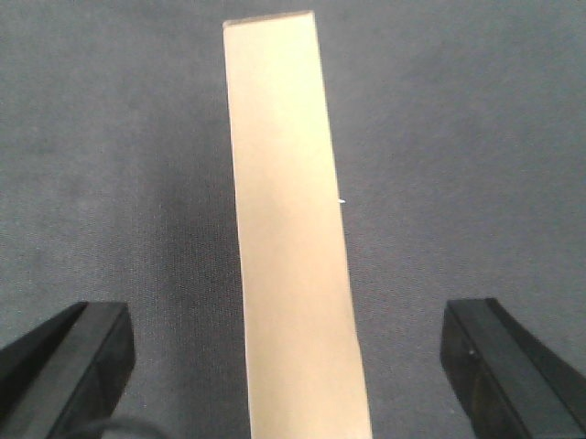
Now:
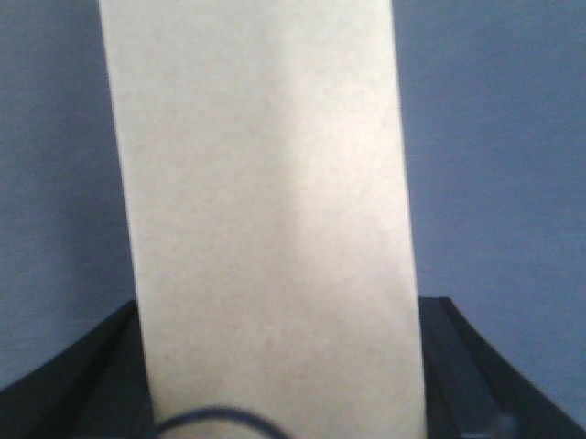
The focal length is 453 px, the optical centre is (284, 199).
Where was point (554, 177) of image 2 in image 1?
[543, 216]
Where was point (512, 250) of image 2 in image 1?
[517, 269]
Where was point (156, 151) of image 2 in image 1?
[290, 124]
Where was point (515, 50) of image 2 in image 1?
[500, 131]
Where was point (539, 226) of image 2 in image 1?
[536, 252]
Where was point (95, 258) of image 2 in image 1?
[216, 264]
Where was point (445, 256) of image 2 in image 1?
[464, 272]
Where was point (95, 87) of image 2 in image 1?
[223, 157]
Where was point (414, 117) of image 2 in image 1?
[432, 175]
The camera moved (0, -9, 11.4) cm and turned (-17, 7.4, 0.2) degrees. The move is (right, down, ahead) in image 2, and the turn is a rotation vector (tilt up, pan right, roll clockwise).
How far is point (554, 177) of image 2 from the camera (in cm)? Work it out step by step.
Match in image 1: (543, 216)
Lens distortion: small
Without the rotation = (543, 216) rotated by (17, -7.4, -0.2) degrees = (477, 81)
Shift in y = 81 − 177 = -96 px
Pixels from centre = 81 − 199 = -118 px
Depth = (focal length × move down − pixels from centre × move ahead) / shift = (453 × (-9) − (-118) × 11.4) / (-96) = (-4077 − (-1345.2)) / (-96) = -2731.8 / (-96) = 28.5 cm
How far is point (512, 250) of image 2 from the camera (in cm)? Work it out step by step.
Match in image 1: (517, 269)
Lens distortion: small
Without the rotation = (517, 269) rotated by (17, -7.4, -0.2) degrees = (447, 133)
Shift in y = 133 − 250 = -117 px
Pixels from centre = 133 − 199 = -66 px
Depth = (focal length × move down − pixels from centre × move ahead) / shift = (453 × (-9) − (-66) × 11.4) / (-117) = (-4077 − (-752.4)) / (-117) = -3324.6 / (-117) = 28.4 cm
